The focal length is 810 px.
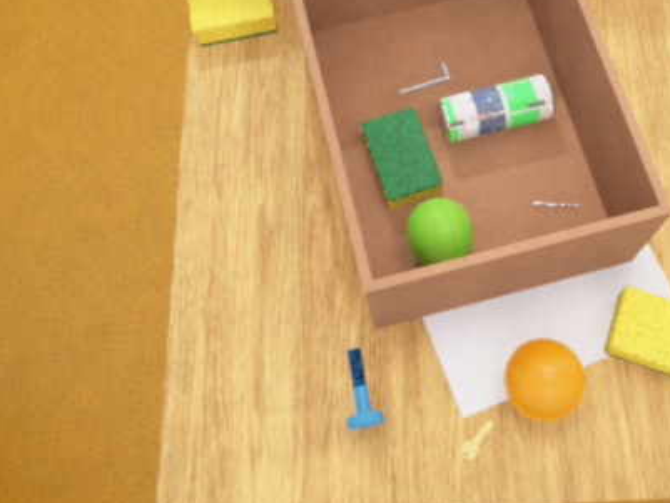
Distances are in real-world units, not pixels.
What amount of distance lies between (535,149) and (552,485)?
37.6 centimetres

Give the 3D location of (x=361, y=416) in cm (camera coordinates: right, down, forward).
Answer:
(2.9, 16.7, 85.2)

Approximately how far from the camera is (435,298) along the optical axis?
0.838m

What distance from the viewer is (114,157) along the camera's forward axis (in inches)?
79.42

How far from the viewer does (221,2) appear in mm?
1012

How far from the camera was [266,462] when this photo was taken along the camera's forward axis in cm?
88.7

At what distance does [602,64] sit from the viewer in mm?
795

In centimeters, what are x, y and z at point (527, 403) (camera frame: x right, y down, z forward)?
(19.1, 15.1, 81.2)

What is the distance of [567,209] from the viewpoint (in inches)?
36.37

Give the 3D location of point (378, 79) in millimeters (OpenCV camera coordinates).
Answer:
(54, -214, 998)

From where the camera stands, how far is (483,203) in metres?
0.937

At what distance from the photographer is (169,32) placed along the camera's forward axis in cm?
210.6

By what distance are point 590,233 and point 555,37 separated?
302 mm

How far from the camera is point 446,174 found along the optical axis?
952 mm
